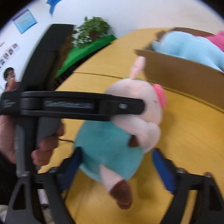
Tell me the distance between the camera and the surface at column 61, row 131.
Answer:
Approximately 11.7 centimeters.
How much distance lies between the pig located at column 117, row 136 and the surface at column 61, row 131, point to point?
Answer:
Roughly 6.8 centimeters.
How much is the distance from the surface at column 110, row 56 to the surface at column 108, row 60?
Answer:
roughly 5.1 centimeters
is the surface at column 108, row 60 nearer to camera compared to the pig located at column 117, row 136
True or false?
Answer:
false
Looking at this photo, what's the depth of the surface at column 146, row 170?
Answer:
Estimated at 14.3 centimeters.
